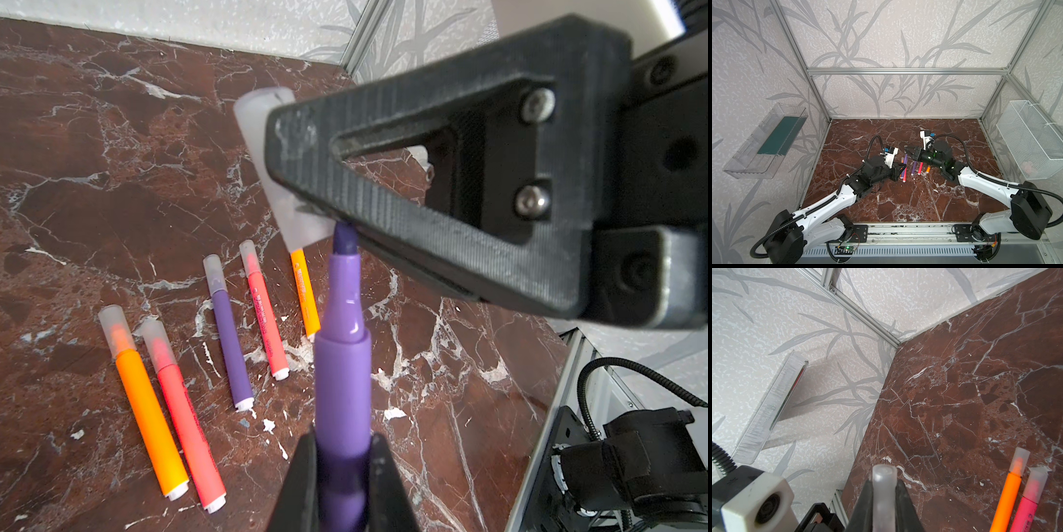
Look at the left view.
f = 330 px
Do you think the translucent pen cap at (259, 107) or pixel (108, 200) is closer to the camera? Answer in a sentence. Between the translucent pen cap at (259, 107) and pixel (108, 200), the lens is nearest to the translucent pen cap at (259, 107).
Which sits in front relative to the camera, pixel (264, 53) or the uncapped purple pen at (341, 329)? Answer in a sentence. In the comparison between pixel (264, 53) and the uncapped purple pen at (341, 329), the closer to the camera is the uncapped purple pen at (341, 329).
What's the as-the-crow-flies distance from the uncapped purple pen at (341, 329) to pixel (560, 105)? (in m) Answer in a sentence. Measured in 3D, the distance from the uncapped purple pen at (341, 329) to pixel (560, 105) is 0.070 m.
